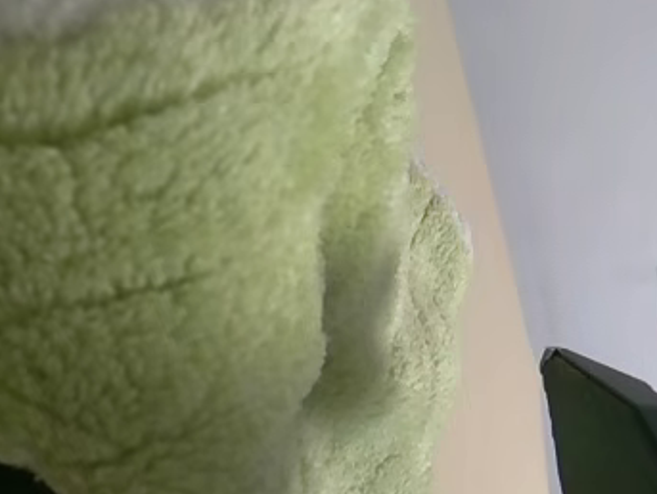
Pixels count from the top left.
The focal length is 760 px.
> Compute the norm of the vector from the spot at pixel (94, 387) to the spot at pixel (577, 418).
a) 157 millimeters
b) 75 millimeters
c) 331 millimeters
b
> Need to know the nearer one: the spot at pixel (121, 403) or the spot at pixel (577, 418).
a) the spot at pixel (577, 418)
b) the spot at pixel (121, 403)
b
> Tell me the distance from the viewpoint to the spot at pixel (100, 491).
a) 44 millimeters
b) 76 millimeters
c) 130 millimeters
b
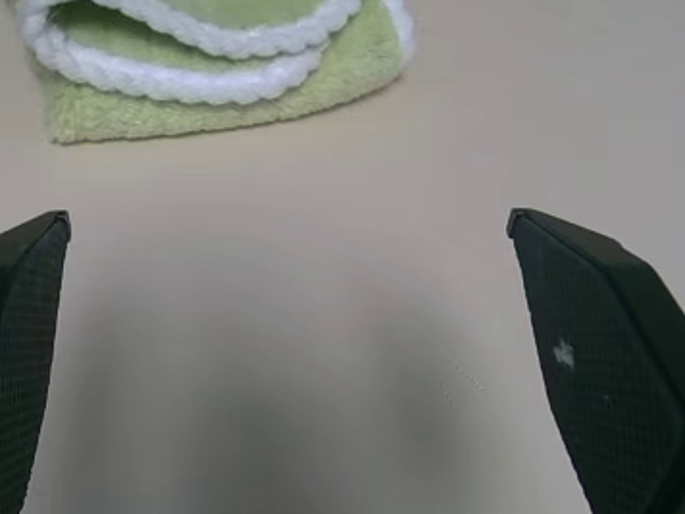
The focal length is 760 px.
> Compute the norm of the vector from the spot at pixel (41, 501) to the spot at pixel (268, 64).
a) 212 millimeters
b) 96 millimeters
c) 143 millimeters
c
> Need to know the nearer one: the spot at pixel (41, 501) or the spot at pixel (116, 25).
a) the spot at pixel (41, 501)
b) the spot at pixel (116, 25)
a
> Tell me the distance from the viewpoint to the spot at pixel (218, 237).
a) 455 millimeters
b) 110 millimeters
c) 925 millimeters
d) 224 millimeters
d
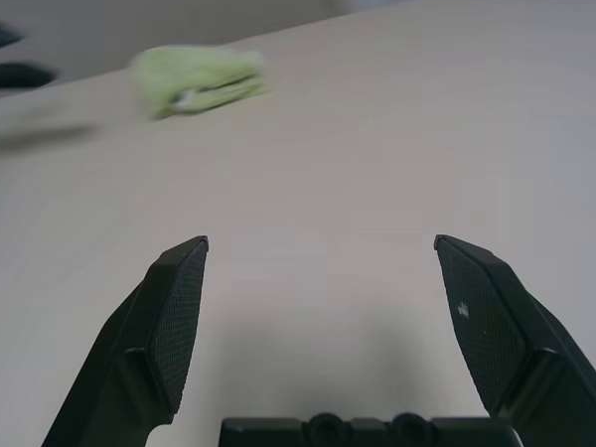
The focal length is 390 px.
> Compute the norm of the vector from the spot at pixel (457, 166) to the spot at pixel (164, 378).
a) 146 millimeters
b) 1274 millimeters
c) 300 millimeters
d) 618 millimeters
c
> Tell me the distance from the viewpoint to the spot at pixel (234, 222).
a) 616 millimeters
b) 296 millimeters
b
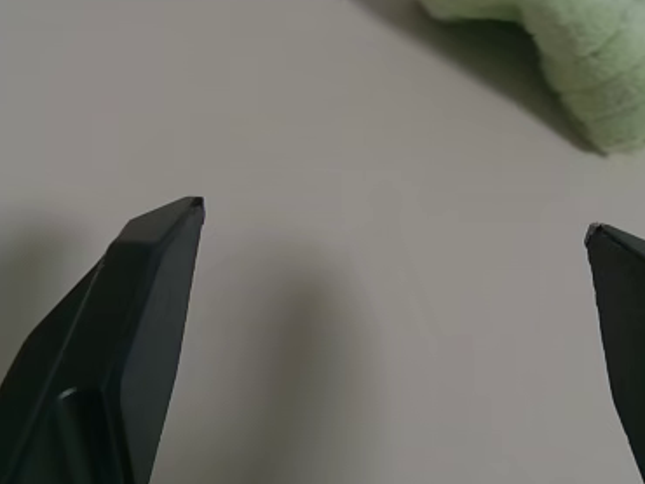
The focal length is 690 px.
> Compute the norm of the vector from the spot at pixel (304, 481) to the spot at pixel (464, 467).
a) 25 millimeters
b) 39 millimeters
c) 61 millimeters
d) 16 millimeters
b
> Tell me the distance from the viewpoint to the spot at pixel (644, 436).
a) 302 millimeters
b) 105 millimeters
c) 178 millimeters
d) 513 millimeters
b
